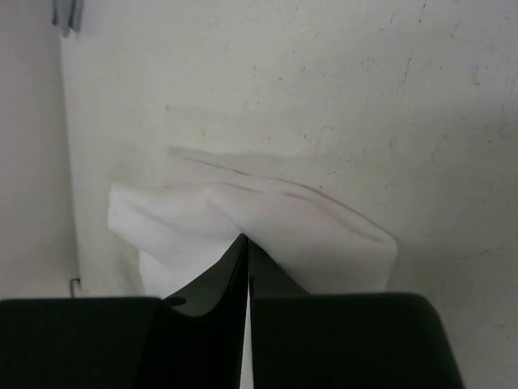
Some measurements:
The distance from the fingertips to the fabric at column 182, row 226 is 5.2 centimeters.
